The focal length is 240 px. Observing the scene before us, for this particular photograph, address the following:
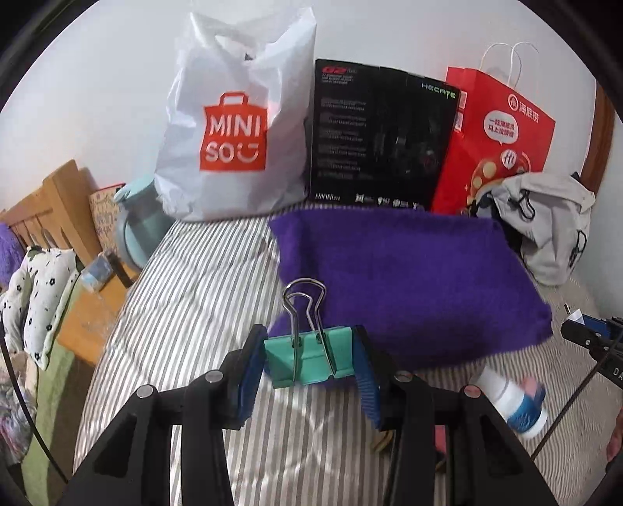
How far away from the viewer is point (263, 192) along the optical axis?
314 mm

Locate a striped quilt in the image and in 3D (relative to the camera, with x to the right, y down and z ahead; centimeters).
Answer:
(203, 296), at (-12.0, 3.0, 25.5)

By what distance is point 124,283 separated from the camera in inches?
18.22

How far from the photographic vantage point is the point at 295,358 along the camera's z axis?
10.8 cm

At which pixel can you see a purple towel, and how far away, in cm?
(401, 280), 26.8 cm

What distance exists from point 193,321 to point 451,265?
0.330 m

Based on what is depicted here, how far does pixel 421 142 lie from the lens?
0.286 meters

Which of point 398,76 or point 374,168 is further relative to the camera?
point 374,168

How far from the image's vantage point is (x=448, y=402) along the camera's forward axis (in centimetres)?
6.3

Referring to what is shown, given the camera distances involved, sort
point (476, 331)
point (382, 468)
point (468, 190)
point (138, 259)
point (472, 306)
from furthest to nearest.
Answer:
point (138, 259) > point (468, 190) > point (472, 306) > point (476, 331) > point (382, 468)

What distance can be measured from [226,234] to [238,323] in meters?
0.150

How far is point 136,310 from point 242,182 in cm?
21.2

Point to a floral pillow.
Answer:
[42, 296]

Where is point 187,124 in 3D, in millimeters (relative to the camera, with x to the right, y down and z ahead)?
(-158, -192, 242)

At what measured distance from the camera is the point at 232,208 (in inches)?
12.70

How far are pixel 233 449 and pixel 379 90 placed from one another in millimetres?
425

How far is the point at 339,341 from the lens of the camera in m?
0.111

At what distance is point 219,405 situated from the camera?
0.065 meters

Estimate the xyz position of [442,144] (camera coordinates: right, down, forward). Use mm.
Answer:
(203, -190, 281)

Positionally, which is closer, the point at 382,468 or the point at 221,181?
the point at 382,468
